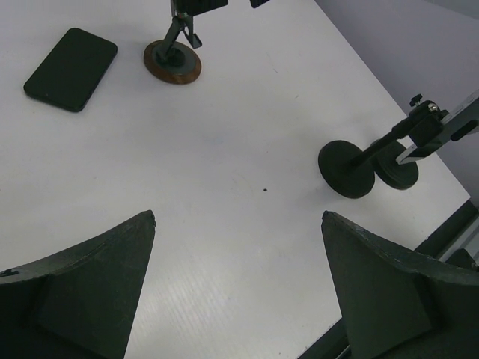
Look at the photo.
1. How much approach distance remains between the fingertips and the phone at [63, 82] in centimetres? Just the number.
27.0
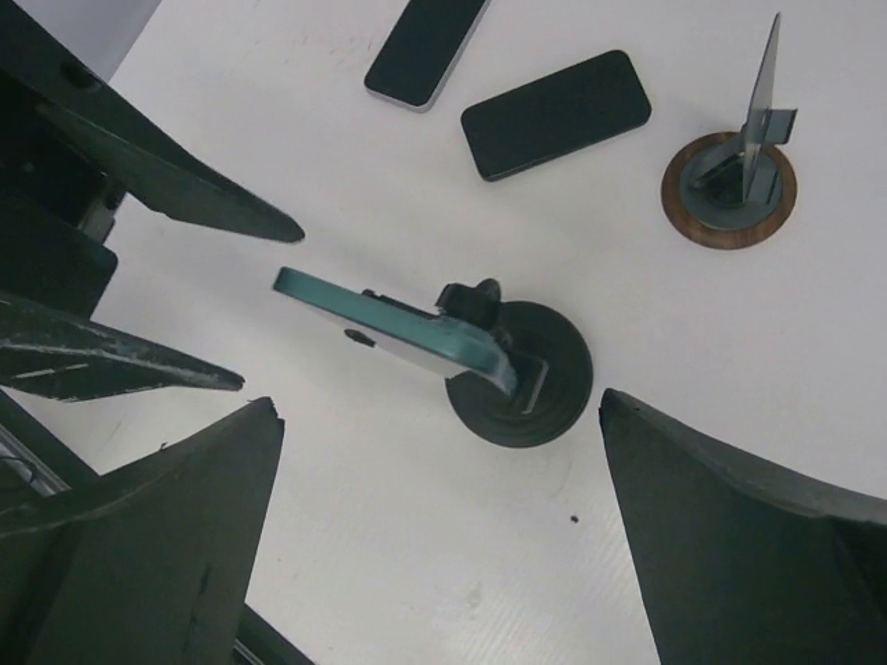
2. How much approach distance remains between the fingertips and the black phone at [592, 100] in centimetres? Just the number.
34.9
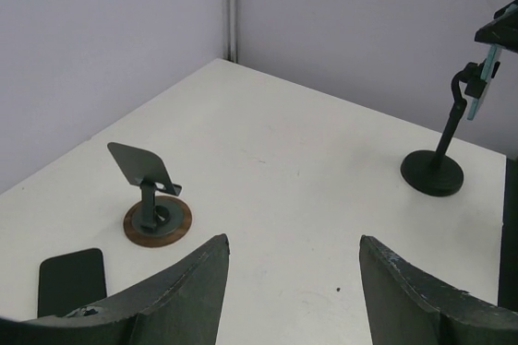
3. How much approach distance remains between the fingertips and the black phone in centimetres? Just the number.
11.6
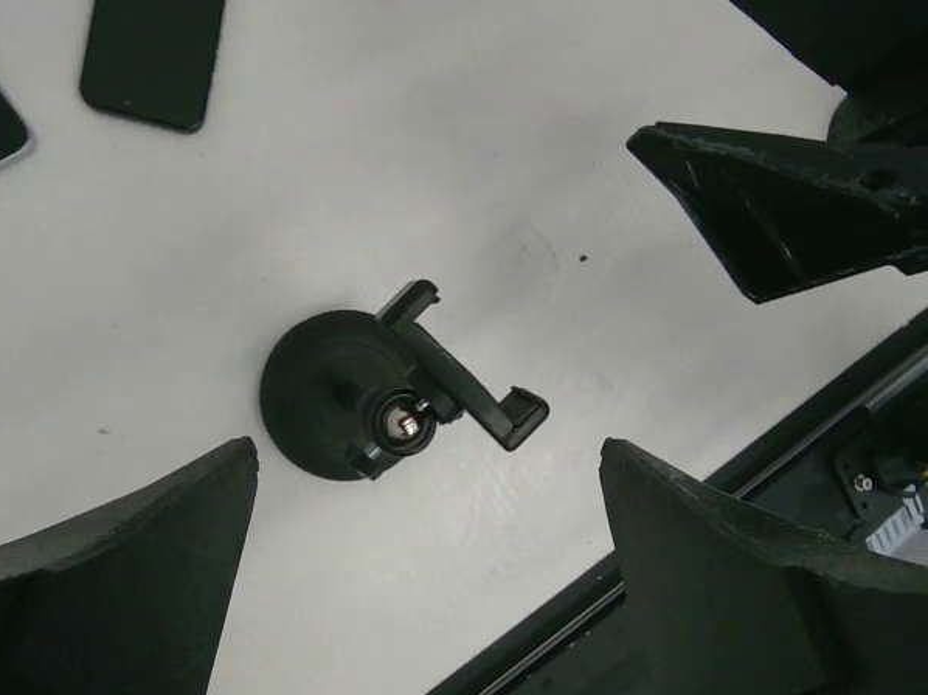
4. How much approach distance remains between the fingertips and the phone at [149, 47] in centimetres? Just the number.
30.6
